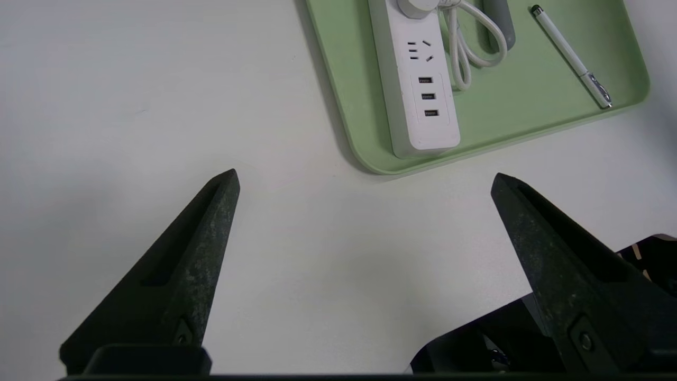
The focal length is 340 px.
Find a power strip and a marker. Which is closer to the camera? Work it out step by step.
Power strip: pixel (408, 37), depth ≈ 27.7 cm
Marker: pixel (598, 91), depth ≈ 37.0 cm
Compare the depths: 27.7 < 37.0
Answer: power strip
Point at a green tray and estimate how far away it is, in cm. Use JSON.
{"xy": [530, 89], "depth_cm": 34.9}
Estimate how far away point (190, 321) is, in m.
0.081
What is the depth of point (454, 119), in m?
0.279
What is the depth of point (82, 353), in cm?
6.1
